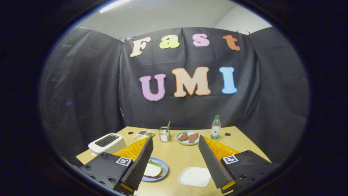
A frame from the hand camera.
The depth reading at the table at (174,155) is 44.7 cm.
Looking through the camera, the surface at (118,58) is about 100.4 cm away.
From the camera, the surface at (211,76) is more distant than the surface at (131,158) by 72.6 cm.
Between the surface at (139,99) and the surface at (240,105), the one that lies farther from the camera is the surface at (139,99).
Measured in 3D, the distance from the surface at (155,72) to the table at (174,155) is 85.2 cm.
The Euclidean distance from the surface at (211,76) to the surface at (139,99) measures 78.7 cm.
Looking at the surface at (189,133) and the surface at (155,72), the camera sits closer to the surface at (189,133).
